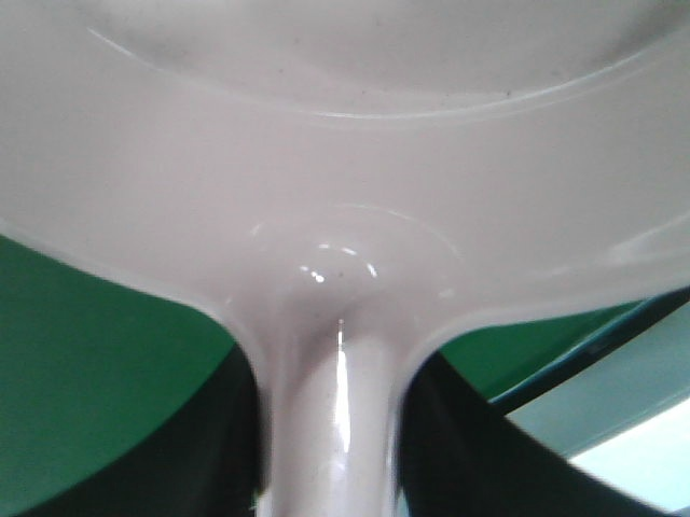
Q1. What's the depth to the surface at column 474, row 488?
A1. It's roughly 0.064 metres from the lens.

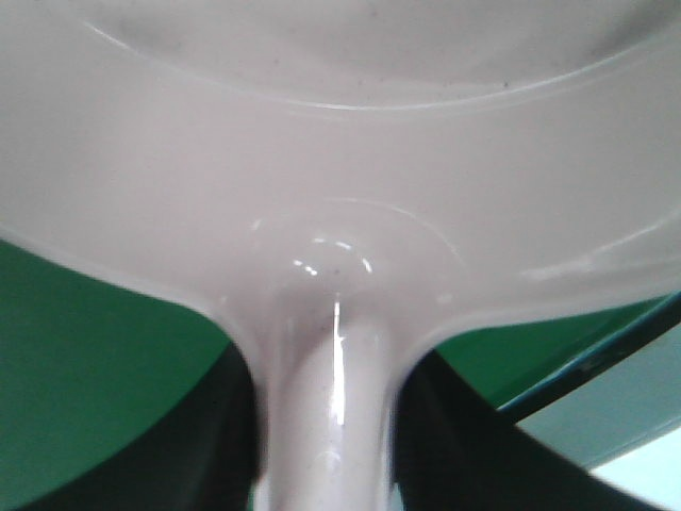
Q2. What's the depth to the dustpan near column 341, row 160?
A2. It's roughly 0.139 metres from the lens.

